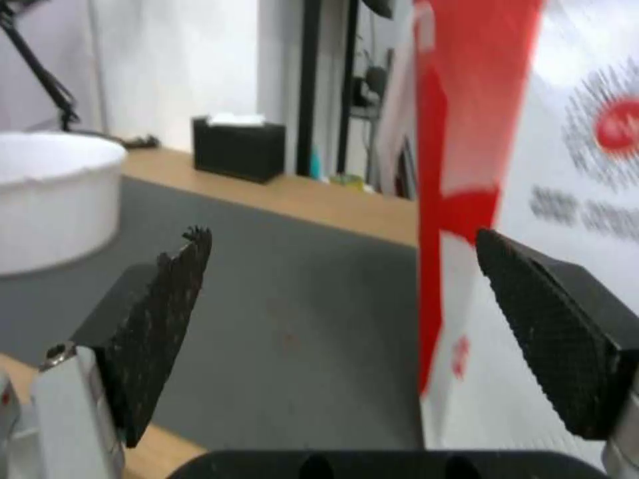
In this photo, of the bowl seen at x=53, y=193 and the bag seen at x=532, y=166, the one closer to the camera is the bag.
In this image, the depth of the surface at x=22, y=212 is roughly thirty-six centimetres.
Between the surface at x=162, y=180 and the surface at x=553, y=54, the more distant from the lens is the surface at x=162, y=180.
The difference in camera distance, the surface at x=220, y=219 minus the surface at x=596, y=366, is fifty centimetres.
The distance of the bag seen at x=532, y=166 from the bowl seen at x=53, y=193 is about forty-seven centimetres.
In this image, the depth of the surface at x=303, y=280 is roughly forty-five centimetres.
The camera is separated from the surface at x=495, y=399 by twenty centimetres.
